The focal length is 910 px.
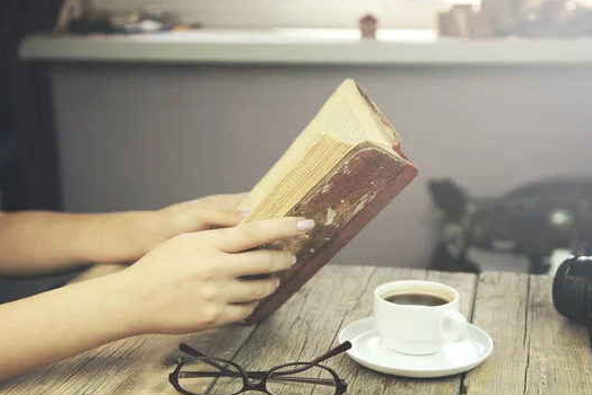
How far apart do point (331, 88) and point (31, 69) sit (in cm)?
78

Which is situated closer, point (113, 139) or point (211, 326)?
point (211, 326)

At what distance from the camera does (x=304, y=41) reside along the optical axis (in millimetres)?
2128

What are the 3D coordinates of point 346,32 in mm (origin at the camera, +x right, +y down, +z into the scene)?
(129, -424, 2333)

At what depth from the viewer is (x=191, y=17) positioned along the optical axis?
2.46 m

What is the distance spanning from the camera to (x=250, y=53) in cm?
215

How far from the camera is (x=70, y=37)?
230 centimetres

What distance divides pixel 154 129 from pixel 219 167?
0.65 feet

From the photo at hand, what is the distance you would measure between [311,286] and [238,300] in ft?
0.97

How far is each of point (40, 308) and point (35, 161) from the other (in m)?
1.52

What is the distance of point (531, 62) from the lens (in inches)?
80.6

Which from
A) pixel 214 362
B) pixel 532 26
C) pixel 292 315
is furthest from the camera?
pixel 532 26

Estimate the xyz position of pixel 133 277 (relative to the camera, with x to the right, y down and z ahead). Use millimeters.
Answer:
(-157, 77, 880)

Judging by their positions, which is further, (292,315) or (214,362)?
(292,315)

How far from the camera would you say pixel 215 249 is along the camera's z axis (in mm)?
873

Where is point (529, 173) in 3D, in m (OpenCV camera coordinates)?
(0.55, -0.06, 2.17)

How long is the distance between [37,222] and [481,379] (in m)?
0.68

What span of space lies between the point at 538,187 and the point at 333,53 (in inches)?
22.5

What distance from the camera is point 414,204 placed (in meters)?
2.25

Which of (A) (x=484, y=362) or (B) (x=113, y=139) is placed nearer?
(A) (x=484, y=362)

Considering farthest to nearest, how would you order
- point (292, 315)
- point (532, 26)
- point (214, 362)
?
point (532, 26)
point (292, 315)
point (214, 362)

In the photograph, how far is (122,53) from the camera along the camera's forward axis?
7.31 feet

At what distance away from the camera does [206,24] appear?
2450 mm
